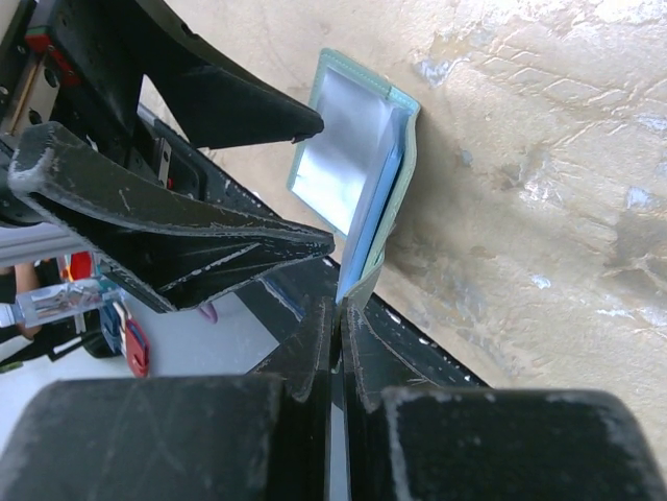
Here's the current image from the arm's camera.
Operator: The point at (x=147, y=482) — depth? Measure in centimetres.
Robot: 2.9 centimeters
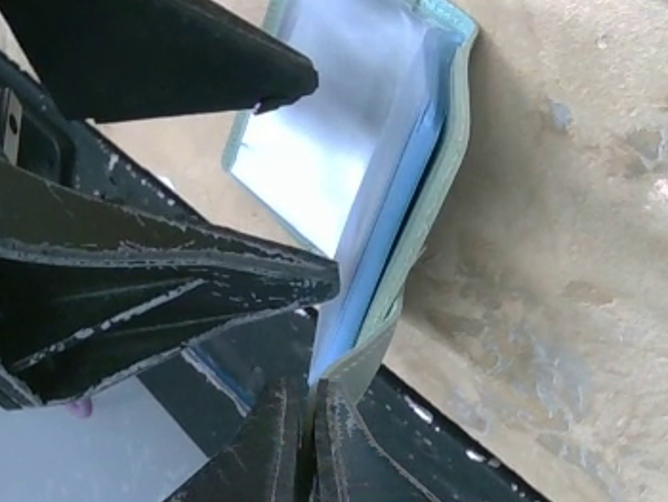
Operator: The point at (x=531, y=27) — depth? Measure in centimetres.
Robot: 20.8 centimeters
